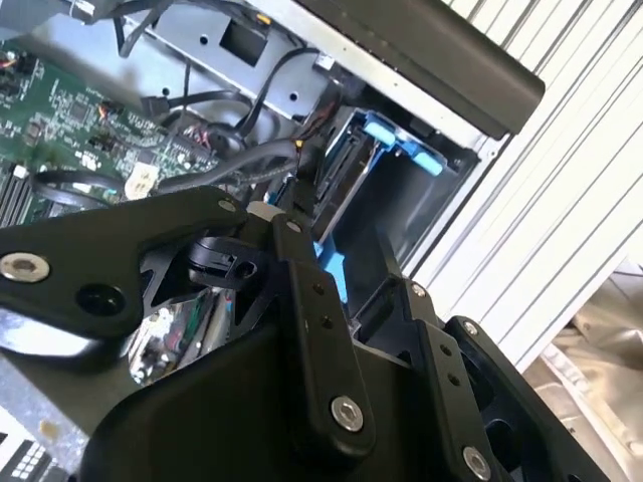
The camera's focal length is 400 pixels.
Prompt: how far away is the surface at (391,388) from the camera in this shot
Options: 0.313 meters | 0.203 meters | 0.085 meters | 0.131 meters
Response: 0.085 meters

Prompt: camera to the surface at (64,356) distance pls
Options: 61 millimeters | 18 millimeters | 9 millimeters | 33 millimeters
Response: 61 millimeters

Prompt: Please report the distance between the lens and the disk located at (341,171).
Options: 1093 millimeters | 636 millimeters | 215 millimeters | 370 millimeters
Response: 215 millimeters

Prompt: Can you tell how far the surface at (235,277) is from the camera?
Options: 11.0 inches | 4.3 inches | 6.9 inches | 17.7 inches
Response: 4.3 inches

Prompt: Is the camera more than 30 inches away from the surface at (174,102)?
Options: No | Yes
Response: No

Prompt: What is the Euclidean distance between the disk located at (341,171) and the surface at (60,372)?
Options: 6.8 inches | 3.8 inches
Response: 6.8 inches

